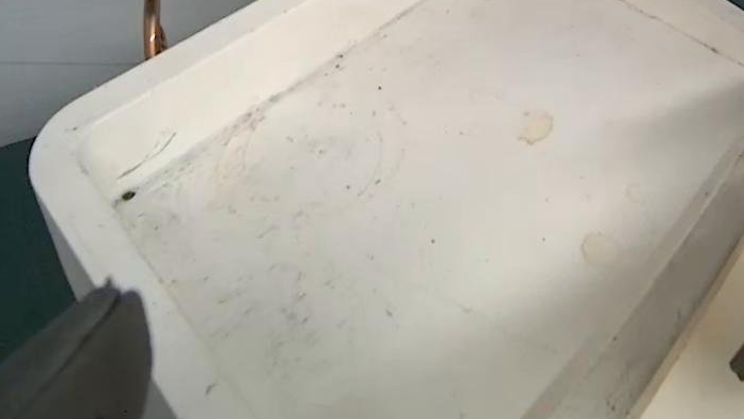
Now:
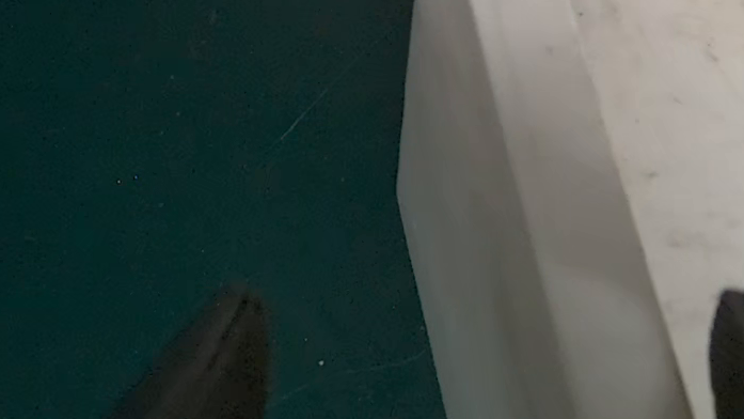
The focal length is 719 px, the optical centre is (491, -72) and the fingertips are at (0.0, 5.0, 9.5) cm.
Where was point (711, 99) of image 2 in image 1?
[234, 230]
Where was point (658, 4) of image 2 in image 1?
[199, 202]
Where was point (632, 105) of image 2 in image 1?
[191, 253]
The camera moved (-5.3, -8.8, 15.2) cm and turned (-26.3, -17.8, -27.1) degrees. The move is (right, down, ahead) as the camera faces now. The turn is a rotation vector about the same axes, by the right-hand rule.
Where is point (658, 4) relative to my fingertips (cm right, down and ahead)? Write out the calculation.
Same point in image 1: (199, 202)
Lens distortion: small, but non-square pixels can throw off triangulation
Depth by eye ≈ 13.8 cm
Right of the camera = (x - centre x) * depth / focal length = (658 - 491) * 13.8 / 719 = 3.2 cm
Down from the camera = (y - centre y) * depth / focal length = (4 - (-72)) * 13.8 / 719 = 1.5 cm
From the fingertips = (right, down, depth) - fingertips = (3.2, 1.5, 13.8) - (0.0, 5.0, 9.5) = (3.2, -3.5, 4.3) cm
Between the fingers? no
